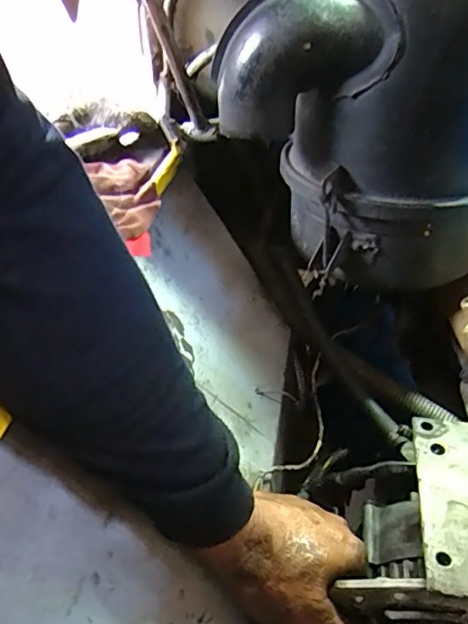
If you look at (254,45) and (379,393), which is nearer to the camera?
(254,45)

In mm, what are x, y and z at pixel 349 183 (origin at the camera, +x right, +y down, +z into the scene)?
(100, -110, 472)

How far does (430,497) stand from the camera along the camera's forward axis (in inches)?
14.13

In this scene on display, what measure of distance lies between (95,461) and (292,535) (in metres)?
0.140

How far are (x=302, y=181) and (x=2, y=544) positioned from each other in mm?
378

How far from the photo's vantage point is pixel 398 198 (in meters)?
0.455

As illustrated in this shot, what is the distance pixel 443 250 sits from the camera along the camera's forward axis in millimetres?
495

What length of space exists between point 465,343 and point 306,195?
21.0cm

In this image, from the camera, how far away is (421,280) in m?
0.521

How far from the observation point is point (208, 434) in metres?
0.314

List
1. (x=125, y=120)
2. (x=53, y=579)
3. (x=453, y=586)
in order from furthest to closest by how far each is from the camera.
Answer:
(x=125, y=120) → (x=453, y=586) → (x=53, y=579)

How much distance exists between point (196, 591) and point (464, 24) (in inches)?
17.10

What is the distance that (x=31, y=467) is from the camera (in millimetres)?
305

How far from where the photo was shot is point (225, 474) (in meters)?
0.318

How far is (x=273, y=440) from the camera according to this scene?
480 millimetres

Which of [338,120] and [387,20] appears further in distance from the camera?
[338,120]

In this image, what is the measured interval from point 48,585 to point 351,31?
404mm

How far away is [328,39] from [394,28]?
47 millimetres

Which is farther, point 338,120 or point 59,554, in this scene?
point 338,120

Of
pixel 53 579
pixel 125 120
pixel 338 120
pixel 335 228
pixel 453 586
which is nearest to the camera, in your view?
pixel 53 579

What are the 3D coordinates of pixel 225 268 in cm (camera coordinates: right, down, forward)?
(-0.8, -4.4, 56.9)

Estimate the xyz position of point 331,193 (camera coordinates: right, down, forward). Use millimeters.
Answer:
(83, -100, 465)

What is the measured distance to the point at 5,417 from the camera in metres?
0.284
